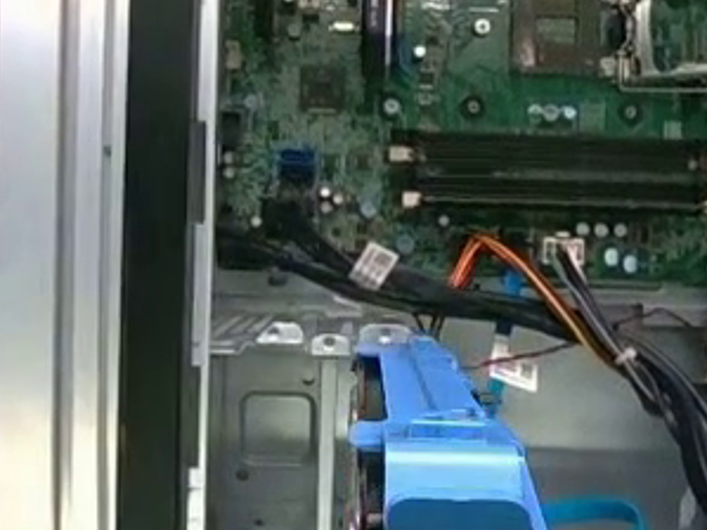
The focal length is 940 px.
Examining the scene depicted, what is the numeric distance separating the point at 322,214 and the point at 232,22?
0.10m

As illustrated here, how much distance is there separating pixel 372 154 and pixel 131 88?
0.17 m

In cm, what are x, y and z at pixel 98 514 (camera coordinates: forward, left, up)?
(46.8, 12.6, -12.3)

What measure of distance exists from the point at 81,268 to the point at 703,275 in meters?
0.30

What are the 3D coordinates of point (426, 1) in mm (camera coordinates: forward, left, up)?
(440, -35, 125)

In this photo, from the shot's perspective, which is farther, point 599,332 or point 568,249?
point 568,249

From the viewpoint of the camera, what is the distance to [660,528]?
1.522 feet

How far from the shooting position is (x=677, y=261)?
17.44 inches

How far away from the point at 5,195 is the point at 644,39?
317 millimetres

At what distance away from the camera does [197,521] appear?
297 mm

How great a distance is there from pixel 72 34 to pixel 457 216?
0.21m

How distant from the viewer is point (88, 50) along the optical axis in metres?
0.46

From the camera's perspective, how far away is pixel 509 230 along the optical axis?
0.43 meters

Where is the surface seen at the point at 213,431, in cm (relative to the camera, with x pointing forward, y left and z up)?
(46.0, 6.7, -8.1)

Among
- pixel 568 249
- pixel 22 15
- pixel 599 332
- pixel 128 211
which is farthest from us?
pixel 22 15

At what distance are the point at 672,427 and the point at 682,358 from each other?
0.277 feet

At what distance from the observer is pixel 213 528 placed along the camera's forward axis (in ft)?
1.51

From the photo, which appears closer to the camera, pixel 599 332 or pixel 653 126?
pixel 599 332

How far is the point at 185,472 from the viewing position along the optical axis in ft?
0.96

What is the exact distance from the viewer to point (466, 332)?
1.328ft

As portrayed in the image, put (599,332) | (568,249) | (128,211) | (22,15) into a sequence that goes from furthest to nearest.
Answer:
(22,15) → (568,249) → (599,332) → (128,211)

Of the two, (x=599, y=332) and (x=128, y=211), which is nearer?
(x=128, y=211)

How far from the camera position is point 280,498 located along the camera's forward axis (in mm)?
461
